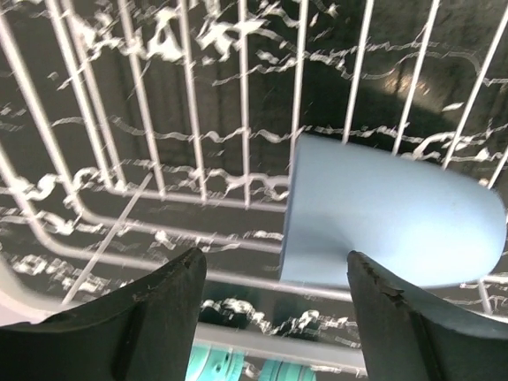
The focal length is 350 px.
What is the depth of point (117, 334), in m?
0.07
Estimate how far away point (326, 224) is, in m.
0.15
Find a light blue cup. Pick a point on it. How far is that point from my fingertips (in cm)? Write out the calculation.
Where the fingertips would meet: pixel (277, 260), depth ≈ 14.9 cm
Light blue cup: pixel (425, 220), depth ≈ 15.5 cm
Forward = object depth - fingertip depth = 15.5 - 14.9 = 0.6 cm
Right of the fingertips ≈ 6.7 cm
Down from the fingertips ≈ -1.7 cm
Total distance = √(forward² + right² + down²) = √(0.6² + 6.7² + (-1.7)²) = 6.9 cm
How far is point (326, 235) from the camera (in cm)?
15.5
